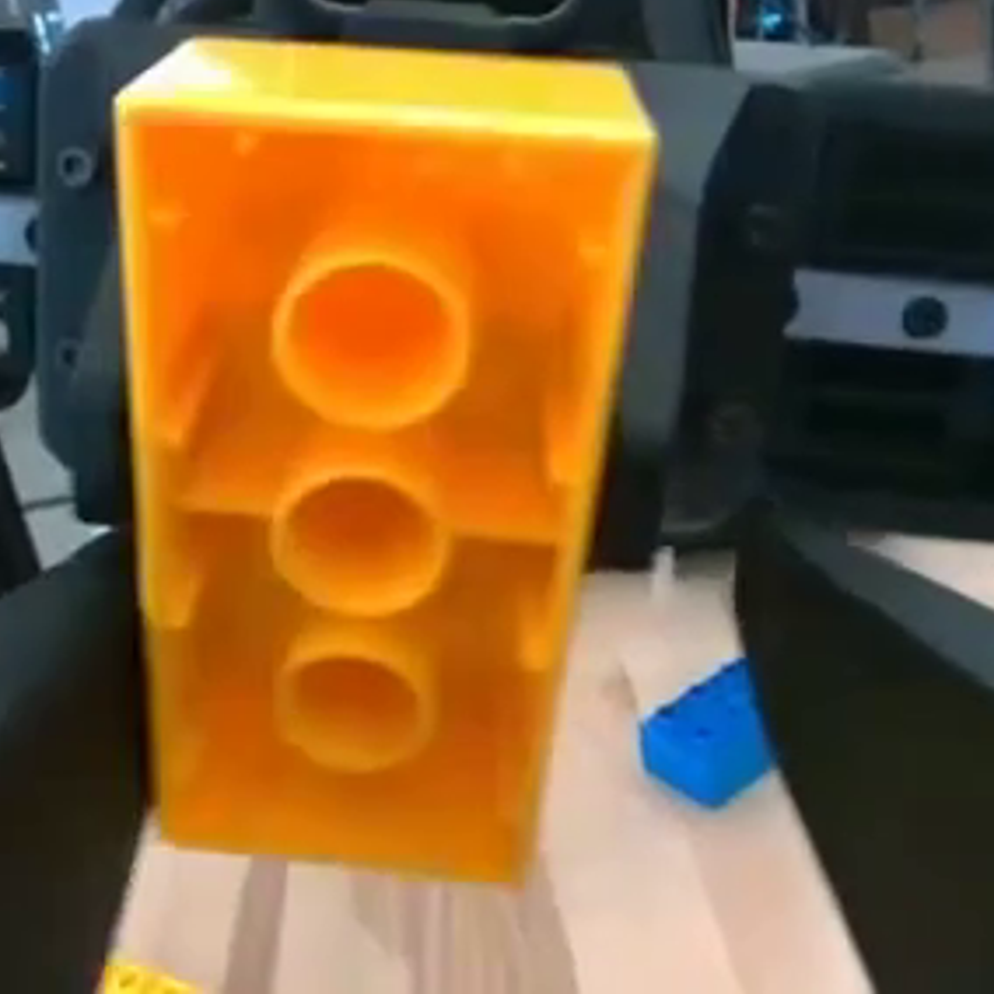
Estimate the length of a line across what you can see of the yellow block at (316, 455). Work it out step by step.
Physical size: about 3.3 cm
Edge pixels: (135, 442), (595, 475)
Size in pixels = sqrt((595 - 135)^2 + (475 - 442)^2) = 461 px
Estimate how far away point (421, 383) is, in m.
0.08
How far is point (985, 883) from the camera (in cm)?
7.0
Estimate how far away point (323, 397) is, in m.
0.08
